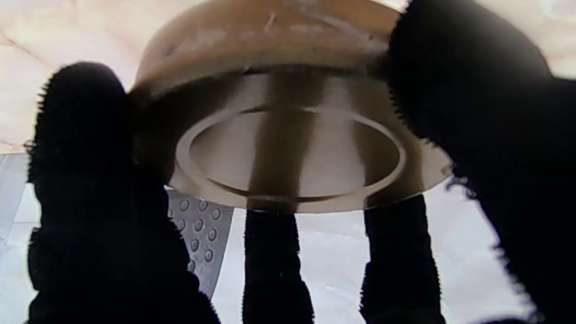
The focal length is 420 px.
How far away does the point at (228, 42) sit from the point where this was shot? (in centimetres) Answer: Around 7.8 centimetres.
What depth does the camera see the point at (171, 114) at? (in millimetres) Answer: Looks like 92 millimetres.
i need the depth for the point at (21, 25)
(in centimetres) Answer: That's 24.9 centimetres.
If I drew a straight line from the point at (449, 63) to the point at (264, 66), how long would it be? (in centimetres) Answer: Roughly 3.1 centimetres in a straight line.
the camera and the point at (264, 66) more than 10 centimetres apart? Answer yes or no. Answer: no
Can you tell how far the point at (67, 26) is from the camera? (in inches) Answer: About 9.9 inches.
